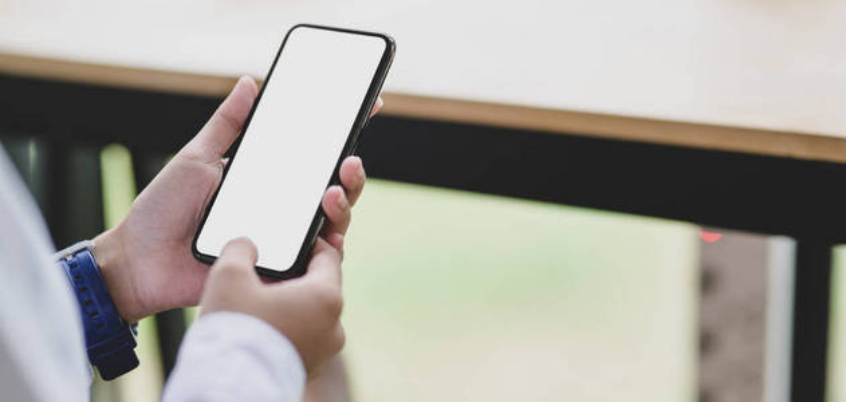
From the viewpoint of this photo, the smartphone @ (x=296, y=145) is 0.752 meters away.
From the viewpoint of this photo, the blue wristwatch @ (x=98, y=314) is 0.774 meters away.
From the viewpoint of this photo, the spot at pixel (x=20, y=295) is 0.547 meters away.
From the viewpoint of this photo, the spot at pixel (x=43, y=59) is 0.913 meters away.
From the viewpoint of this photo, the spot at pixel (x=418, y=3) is 0.980 meters away.
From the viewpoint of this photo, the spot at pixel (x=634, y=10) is 0.925 meters away.
